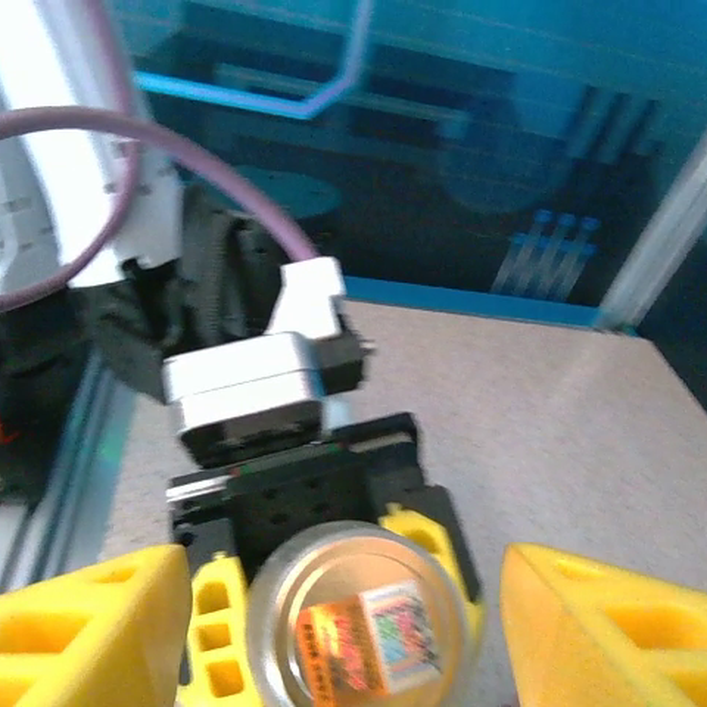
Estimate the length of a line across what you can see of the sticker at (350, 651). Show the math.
True size ≈ 2.7 cm
Opposite edges: (302, 665), (431, 630)
Size in pixels = √((431 - 302)² + (665 - 630)²) = 134 px
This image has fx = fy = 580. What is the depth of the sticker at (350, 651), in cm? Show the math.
Depth = focal length × true size / size in pixels = 580 × 2.7 / 134 = 11.7 cm
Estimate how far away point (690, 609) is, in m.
0.07
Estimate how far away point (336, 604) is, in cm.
11.5
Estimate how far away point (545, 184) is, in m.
0.77
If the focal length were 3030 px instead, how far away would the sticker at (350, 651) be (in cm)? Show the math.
Depth = focal length × true size / size in pixels = 3030 × 2.7 / 134 = 61.1 cm
